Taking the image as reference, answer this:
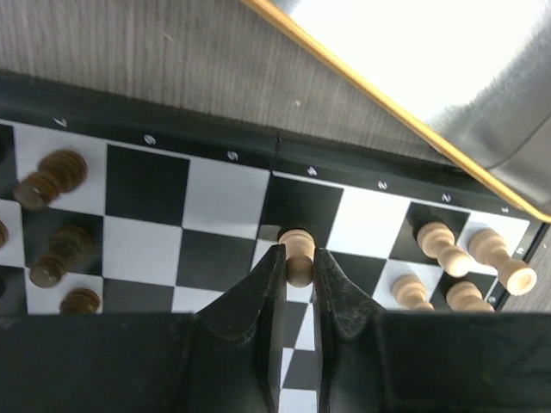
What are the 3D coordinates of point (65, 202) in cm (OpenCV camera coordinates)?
(-8.4, -0.2, 15.6)

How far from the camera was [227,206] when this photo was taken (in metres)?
0.161

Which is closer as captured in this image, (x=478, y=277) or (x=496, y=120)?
(x=496, y=120)

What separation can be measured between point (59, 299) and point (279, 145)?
0.124m

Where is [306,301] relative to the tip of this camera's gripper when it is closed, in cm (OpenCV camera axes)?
(0.7, 2.9, 3.6)

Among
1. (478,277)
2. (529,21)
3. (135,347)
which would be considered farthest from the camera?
(478,277)

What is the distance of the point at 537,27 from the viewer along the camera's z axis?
14.4cm

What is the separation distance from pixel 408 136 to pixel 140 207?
0.122m

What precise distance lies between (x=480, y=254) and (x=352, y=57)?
108mm

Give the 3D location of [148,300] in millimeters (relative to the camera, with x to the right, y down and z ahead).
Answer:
(-60, 45, 181)

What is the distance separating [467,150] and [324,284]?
112mm

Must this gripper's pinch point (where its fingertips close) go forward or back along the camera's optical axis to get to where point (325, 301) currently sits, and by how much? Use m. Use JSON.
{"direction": "back", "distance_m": 0.061}

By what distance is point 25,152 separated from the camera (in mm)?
147

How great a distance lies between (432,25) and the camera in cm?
14.3

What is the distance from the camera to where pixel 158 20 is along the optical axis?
0.143m

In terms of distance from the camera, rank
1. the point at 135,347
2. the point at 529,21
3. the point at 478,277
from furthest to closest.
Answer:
the point at 478,277, the point at 529,21, the point at 135,347

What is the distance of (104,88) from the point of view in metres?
0.153

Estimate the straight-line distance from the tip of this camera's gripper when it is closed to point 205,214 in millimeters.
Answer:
43

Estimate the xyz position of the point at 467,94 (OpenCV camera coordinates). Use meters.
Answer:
(0.083, -0.049, 0.155)

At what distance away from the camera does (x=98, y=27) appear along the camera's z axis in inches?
5.64

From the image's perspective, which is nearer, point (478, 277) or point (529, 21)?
point (529, 21)

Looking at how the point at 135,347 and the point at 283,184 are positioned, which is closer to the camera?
the point at 135,347

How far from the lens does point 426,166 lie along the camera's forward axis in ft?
0.541

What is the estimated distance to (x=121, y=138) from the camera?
14.6cm

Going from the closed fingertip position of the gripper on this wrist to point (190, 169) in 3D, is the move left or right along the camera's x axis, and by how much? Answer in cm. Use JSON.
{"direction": "left", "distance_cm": 4.2}

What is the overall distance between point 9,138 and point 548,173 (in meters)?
0.210

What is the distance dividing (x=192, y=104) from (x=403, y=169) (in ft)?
0.310
